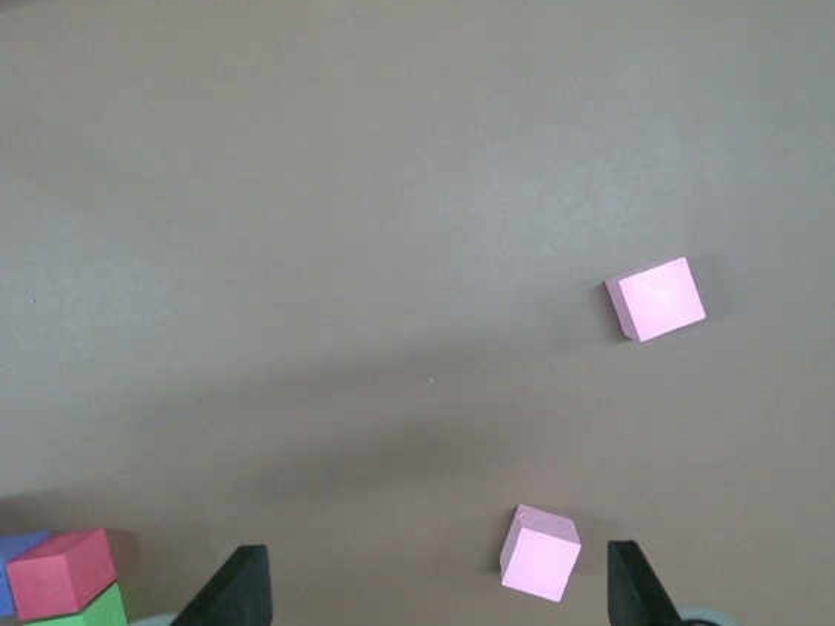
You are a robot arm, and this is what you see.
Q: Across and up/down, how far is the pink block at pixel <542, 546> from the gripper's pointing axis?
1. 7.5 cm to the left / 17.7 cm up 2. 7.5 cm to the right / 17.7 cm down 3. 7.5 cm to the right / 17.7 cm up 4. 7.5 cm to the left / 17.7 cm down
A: 2
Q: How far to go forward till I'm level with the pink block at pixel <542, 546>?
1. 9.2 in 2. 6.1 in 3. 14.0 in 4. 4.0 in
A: 3
